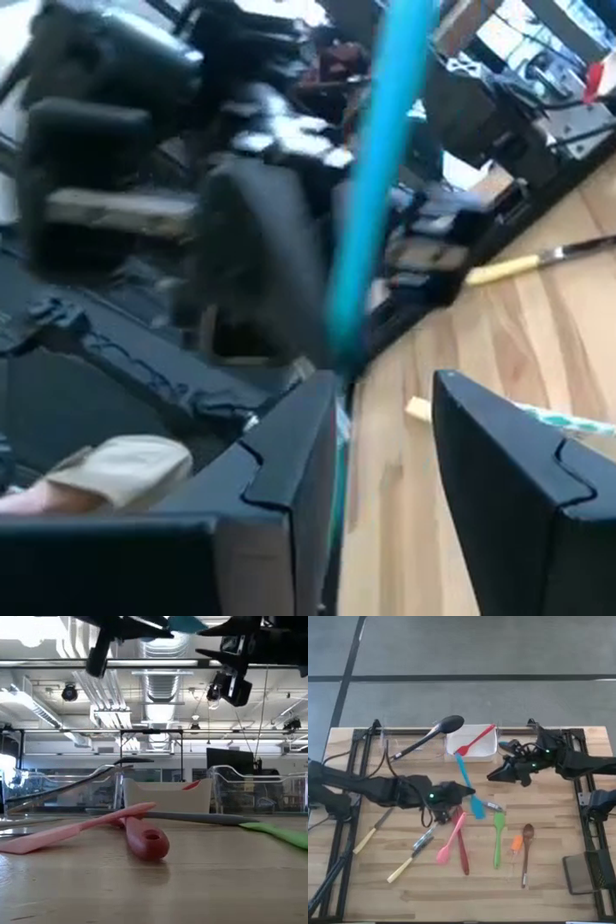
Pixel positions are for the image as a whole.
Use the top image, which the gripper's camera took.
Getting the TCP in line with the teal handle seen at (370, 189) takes 2 millimeters to the left and 31 millimeters up.
